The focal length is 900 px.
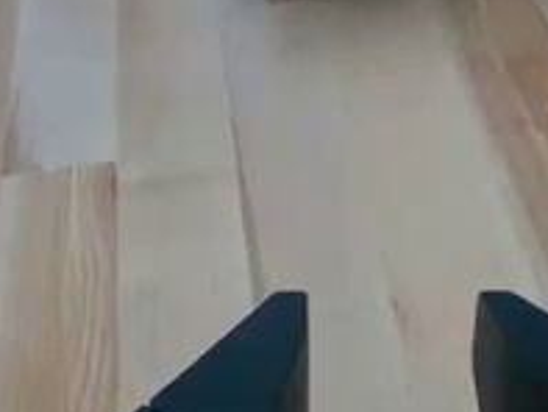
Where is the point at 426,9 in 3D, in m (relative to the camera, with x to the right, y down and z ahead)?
(0.065, -0.083, 0.378)

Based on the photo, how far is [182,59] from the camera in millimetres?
370

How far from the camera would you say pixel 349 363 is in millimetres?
276

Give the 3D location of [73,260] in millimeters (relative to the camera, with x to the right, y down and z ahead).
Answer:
(-67, 18, 310)

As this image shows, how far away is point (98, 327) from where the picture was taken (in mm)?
293

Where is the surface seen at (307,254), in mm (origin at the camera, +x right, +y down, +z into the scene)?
(12, 16, 303)

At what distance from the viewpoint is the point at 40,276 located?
30.7 centimetres

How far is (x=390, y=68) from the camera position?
35.7cm

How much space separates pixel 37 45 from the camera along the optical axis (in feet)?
1.262

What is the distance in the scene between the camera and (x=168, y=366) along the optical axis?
0.923ft

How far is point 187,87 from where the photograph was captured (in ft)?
1.181

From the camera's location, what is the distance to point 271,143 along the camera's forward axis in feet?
1.102
